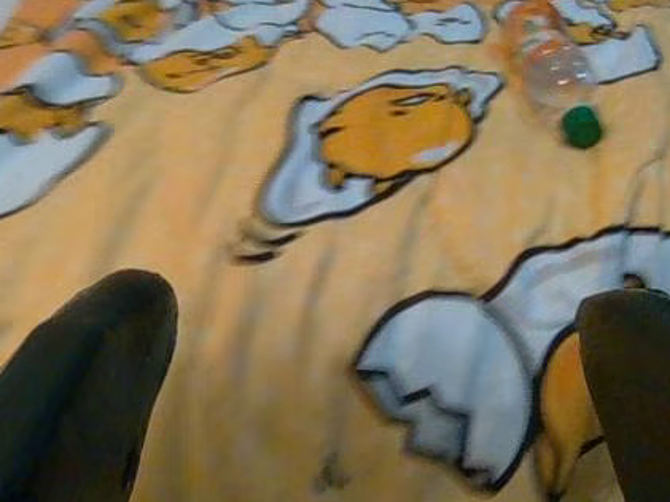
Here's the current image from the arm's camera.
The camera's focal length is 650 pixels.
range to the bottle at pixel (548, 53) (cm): 53.2
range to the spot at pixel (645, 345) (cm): 8.6
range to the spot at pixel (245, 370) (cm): 33.2
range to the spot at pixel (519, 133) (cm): 48.3
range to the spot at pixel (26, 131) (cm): 46.9
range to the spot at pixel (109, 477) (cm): 7.6
